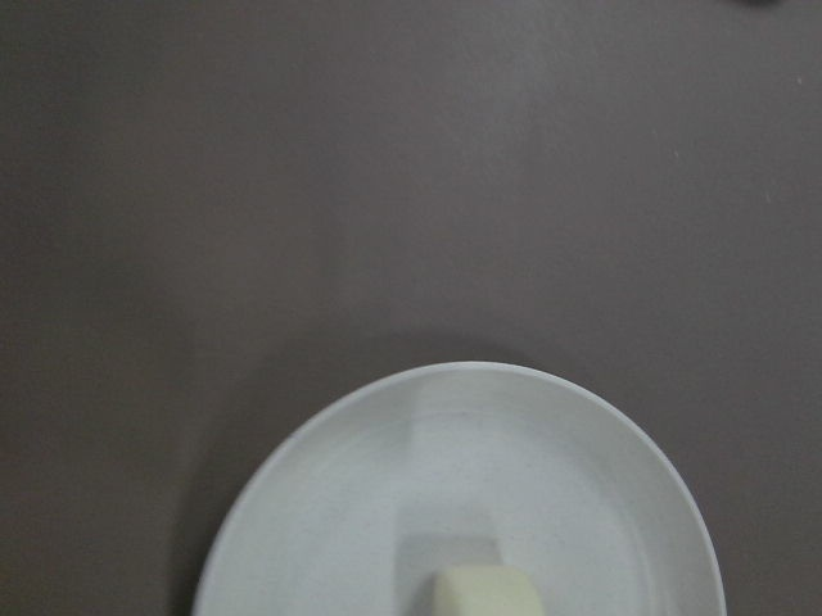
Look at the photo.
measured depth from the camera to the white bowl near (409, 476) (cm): 23.0
